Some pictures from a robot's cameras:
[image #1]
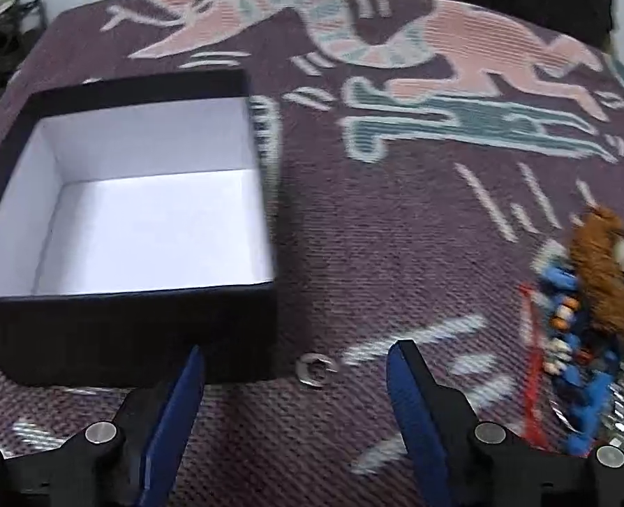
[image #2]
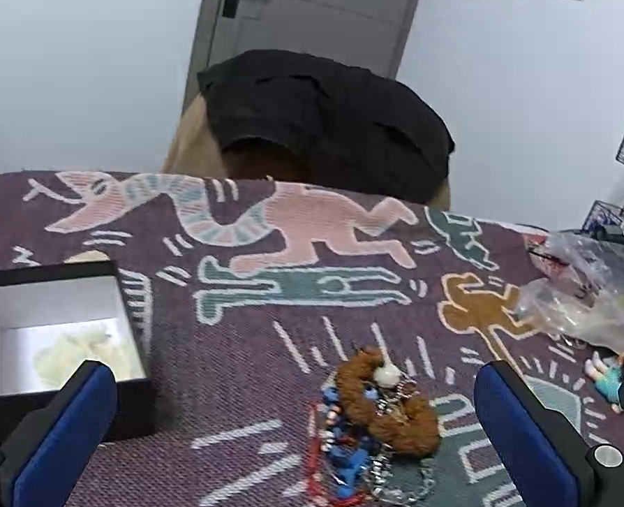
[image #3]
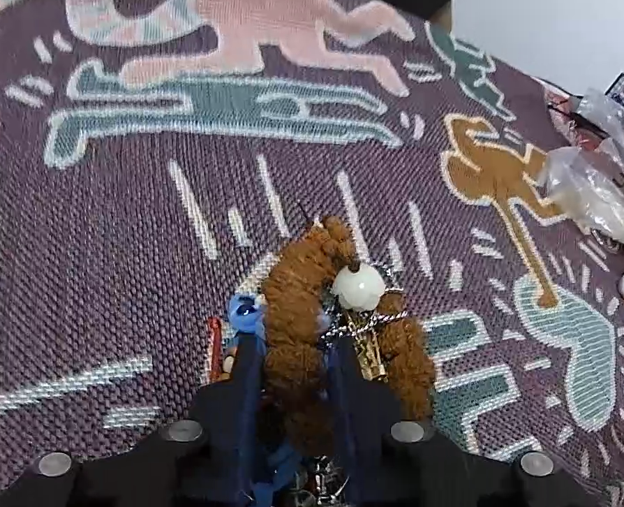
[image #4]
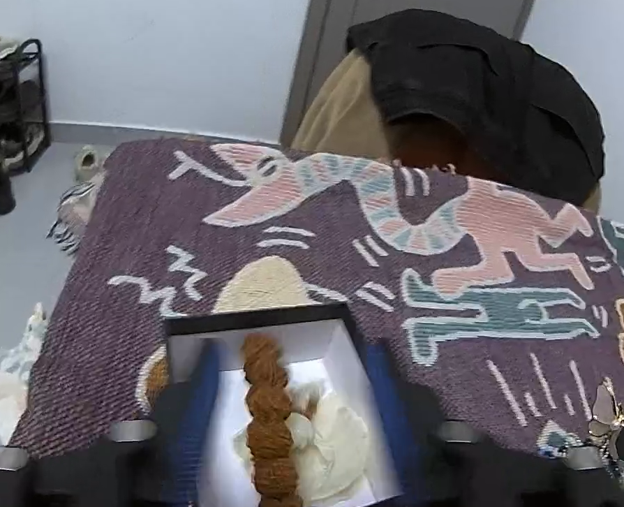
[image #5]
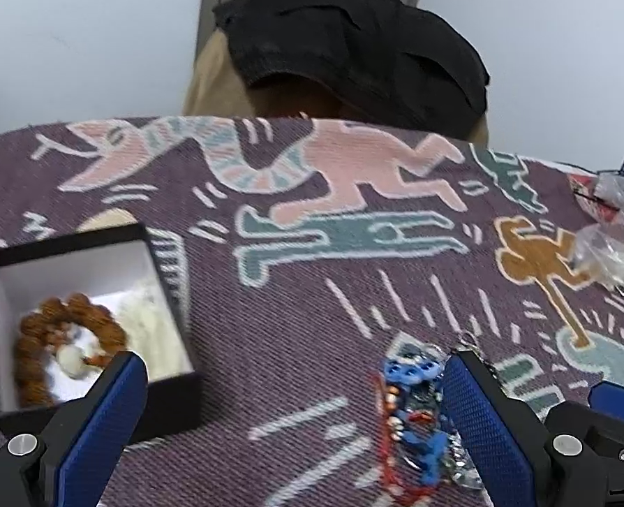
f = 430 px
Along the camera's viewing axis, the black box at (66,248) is 23.4 centimeters out.
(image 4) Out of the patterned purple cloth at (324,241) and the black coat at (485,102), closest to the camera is the patterned purple cloth.
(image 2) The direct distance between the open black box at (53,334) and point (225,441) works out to 15.6 centimeters.
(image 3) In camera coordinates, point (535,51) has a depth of 88.9 centimeters.
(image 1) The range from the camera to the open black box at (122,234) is 18.2 centimeters.
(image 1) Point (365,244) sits 19.7 centimeters from the camera.
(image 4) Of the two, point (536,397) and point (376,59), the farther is point (376,59).
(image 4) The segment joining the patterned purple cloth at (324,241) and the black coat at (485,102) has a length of 41.6 centimeters.
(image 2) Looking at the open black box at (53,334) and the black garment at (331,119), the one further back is the black garment.
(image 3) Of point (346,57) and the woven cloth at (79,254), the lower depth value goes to the woven cloth at (79,254).
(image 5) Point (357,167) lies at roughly 47.1 centimeters from the camera.
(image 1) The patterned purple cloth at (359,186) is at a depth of 22.2 centimeters.
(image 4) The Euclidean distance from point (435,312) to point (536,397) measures 11.1 centimeters.
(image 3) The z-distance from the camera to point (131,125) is 21.3 centimeters.
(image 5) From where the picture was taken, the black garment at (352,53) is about 63.8 centimeters away.
